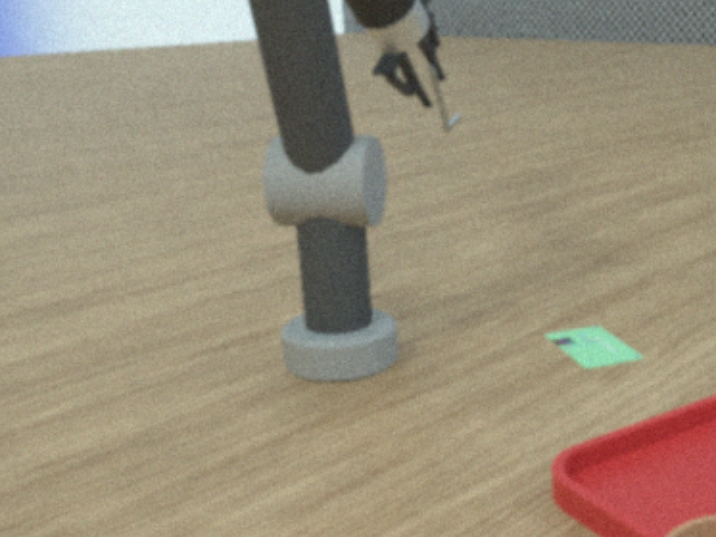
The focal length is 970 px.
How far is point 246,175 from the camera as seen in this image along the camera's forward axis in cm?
166.8

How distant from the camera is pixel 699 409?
643 millimetres

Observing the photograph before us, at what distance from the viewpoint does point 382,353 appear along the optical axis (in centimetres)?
79.1

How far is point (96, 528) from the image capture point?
60.5 cm

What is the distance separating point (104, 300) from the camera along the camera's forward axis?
3.430 ft

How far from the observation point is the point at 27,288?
43.48 inches

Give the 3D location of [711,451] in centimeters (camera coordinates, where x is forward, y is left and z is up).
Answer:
(61.1, -23.0, -12.1)

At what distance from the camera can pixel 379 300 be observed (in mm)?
981

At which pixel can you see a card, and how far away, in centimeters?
(594, 348), 80.9 centimeters

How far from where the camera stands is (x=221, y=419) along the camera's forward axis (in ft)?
2.425
